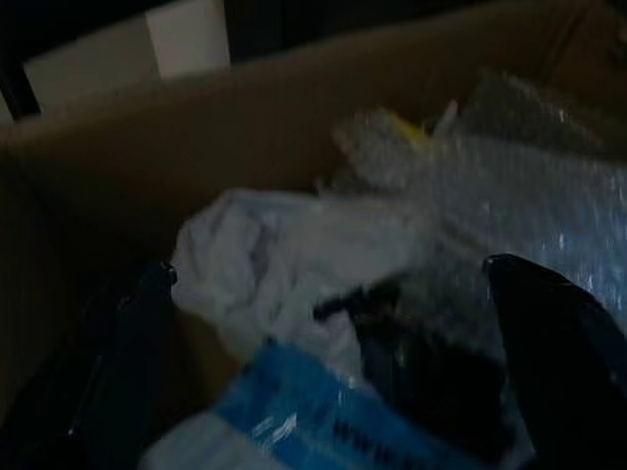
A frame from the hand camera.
Give me the depth of pixel (228, 96). Report lengths in mm. 364
For this image, is pixel (528, 187) less than 200 millimeters away from the camera? (Y/N) N
i need the depth for pixel (476, 137)
Report lengths in mm. 387
What's the camera depth reading for pixel (523, 55)? Report lengths in mm. 445
Let me know the depth of pixel (199, 146). Report lengths in mm. 386
What's the range from the camera to pixel (212, 450)? Report lengths in mm. 317
Has pixel (381, 66) got more than 600 millimeters of space between it and the camera? (Y/N) N
How far is pixel (212, 450) away from pixel (528, 187)? Report lengths in mm. 251
